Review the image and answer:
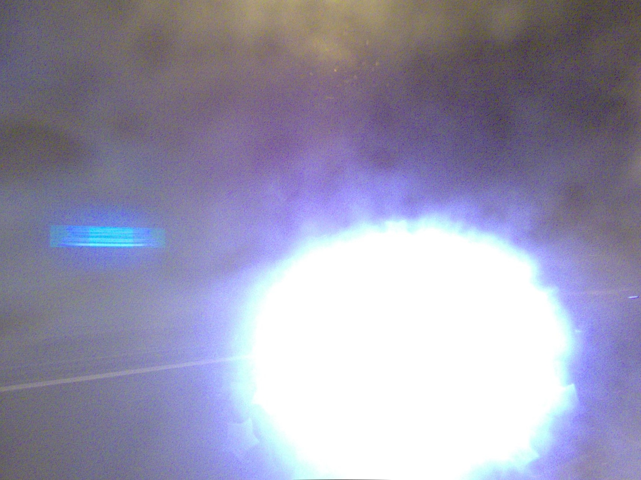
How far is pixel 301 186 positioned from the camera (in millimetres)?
7182

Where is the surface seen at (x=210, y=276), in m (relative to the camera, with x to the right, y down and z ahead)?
(-1.76, 0.57, 6.49)

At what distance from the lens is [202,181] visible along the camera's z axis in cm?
650

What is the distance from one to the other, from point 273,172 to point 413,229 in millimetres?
3345

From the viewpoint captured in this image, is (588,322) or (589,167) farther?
(589,167)

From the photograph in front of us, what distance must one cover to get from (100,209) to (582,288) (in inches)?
252

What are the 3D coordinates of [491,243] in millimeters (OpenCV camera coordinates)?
(4278, 83, 9598)

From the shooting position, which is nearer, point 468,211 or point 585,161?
point 468,211

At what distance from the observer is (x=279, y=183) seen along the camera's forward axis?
7.10m

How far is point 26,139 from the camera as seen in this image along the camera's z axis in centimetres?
543

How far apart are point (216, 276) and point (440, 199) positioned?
524 centimetres

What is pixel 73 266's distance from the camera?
18.6 feet

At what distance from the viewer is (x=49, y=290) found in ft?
18.0

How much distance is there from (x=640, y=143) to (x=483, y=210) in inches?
264

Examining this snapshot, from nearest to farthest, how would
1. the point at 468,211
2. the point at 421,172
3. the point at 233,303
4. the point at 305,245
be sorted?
the point at 233,303, the point at 305,245, the point at 421,172, the point at 468,211

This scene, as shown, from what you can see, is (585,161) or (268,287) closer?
(268,287)

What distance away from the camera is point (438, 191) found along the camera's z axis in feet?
29.0

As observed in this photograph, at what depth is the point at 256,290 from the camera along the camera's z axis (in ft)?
22.3

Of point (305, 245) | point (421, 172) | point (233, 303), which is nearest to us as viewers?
point (233, 303)

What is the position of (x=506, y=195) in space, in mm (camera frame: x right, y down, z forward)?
(4863, -1116, 9999)

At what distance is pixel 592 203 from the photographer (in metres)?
11.7

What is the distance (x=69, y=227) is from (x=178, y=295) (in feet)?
5.60

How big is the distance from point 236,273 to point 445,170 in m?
5.20
